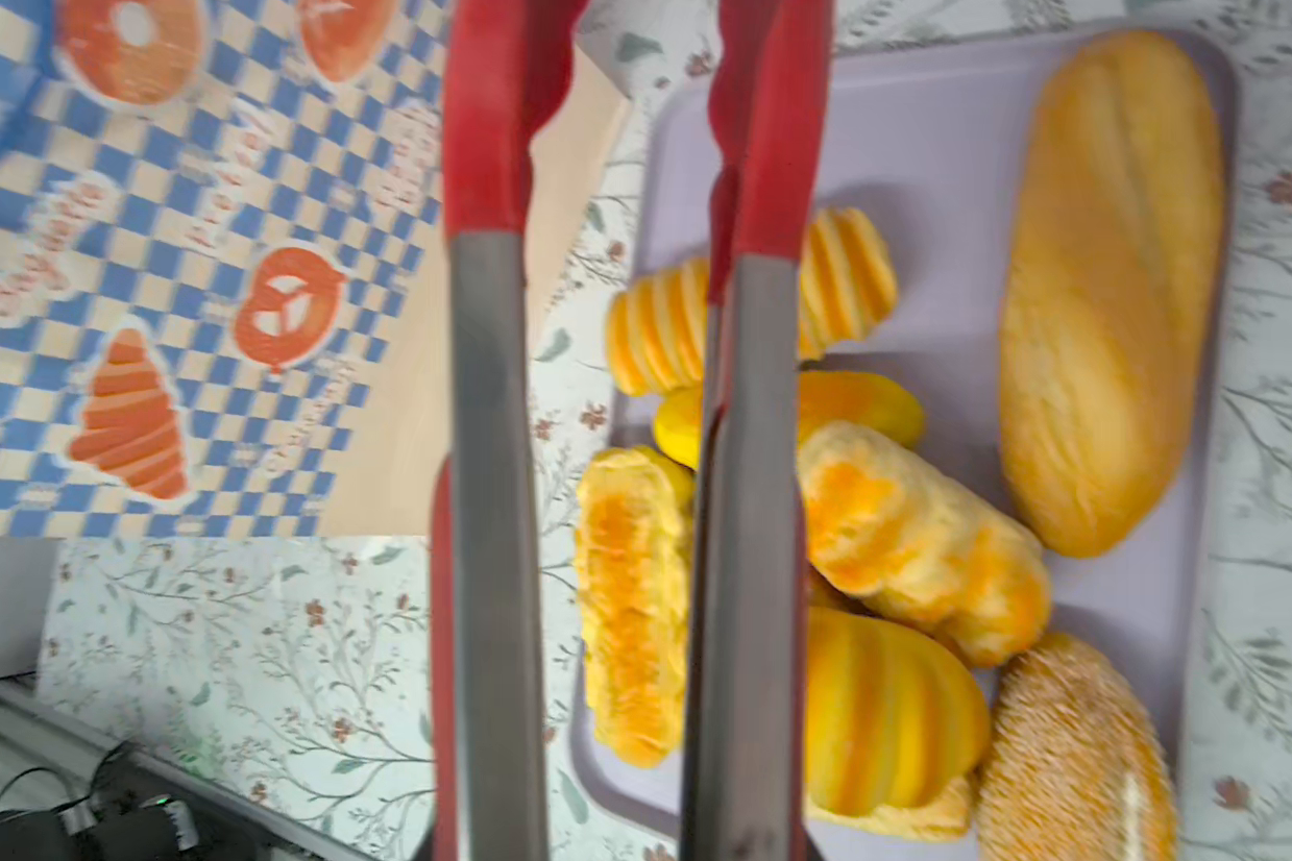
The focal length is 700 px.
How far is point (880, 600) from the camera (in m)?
0.282
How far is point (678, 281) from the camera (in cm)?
34.9
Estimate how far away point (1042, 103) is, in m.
0.293
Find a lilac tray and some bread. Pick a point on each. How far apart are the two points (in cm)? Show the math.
Lilac tray: pixel (928, 113), depth ≈ 34.6 cm
Bread: pixel (1122, 178), depth ≈ 26.3 cm
Difference in the image plane ≈ 6.7 cm
Depth difference = 34.6 - 26.3 = 8.3 cm
Total distance = sqrt(difference in the image plane^2 + depth difference^2) = sqrt(6.7^2 + 8.3^2) = 10.7 cm
